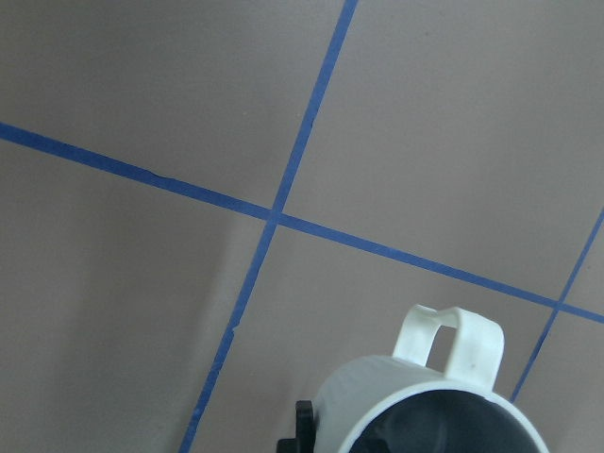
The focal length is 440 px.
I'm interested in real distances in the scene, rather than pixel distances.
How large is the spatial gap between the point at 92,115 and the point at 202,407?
10.00 inches

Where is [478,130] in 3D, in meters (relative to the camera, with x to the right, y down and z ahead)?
(0.166, -0.093, 0.415)

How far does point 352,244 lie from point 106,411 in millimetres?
246

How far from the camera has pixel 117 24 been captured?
28.1 cm

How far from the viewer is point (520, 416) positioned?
182 millimetres

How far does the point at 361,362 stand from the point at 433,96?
0.918ft

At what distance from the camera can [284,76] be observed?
1.087 feet

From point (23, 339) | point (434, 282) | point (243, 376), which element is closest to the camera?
point (23, 339)

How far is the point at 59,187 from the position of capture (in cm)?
29.4

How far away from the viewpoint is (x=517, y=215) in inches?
18.32

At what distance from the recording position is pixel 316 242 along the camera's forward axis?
1.252 ft

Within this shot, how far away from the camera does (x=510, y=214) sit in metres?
0.461

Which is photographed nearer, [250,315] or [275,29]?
[275,29]

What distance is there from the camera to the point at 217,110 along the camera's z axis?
0.319 m

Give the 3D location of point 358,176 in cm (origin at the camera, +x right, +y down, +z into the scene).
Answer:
(4.8, -4.5, 37.9)

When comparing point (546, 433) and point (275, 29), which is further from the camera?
point (546, 433)

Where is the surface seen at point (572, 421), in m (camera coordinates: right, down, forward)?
(0.384, 0.273, 0.620)

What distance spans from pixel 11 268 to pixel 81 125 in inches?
4.25

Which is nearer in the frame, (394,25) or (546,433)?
(394,25)

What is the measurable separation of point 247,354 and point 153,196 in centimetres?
16.1

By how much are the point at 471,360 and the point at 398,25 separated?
28.1 centimetres

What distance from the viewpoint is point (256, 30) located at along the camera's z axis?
1.031 ft

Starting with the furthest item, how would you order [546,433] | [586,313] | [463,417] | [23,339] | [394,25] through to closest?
[546,433] → [586,313] → [394,25] → [23,339] → [463,417]
